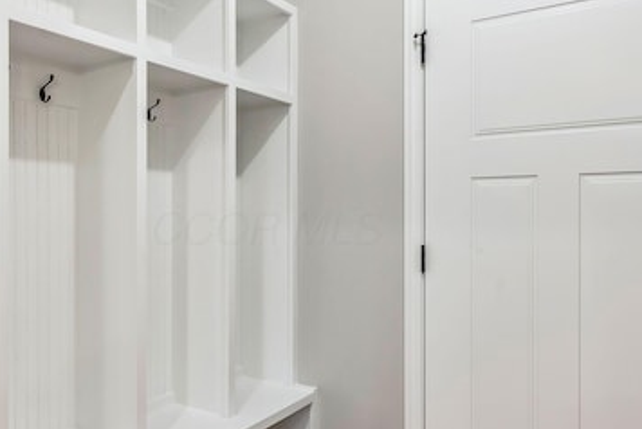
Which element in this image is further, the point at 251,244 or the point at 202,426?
the point at 251,244

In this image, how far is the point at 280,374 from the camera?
2394mm

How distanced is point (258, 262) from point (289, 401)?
61cm

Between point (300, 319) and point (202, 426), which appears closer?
point (202, 426)

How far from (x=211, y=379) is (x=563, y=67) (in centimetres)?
161

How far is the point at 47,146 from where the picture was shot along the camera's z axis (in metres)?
1.68

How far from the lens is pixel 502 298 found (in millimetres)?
2010

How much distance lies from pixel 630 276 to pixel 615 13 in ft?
2.69

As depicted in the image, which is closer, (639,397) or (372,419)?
(639,397)

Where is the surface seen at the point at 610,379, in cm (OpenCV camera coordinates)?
(91, 53, 186)

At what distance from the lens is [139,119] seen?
1.60 m

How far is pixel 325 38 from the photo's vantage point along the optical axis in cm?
236

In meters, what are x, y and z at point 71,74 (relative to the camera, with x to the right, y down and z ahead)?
(-0.81, -0.45, 1.73)

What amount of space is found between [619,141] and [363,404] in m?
1.33

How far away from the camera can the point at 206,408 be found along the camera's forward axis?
6.60 feet

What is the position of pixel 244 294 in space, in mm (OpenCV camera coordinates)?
(-355, 366, 2492)

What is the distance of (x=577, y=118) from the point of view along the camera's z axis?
74.5 inches

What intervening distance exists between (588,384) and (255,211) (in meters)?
1.40

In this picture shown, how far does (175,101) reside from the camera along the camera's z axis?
210 cm

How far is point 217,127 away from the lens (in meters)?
2.00

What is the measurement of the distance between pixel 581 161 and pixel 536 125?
185 millimetres
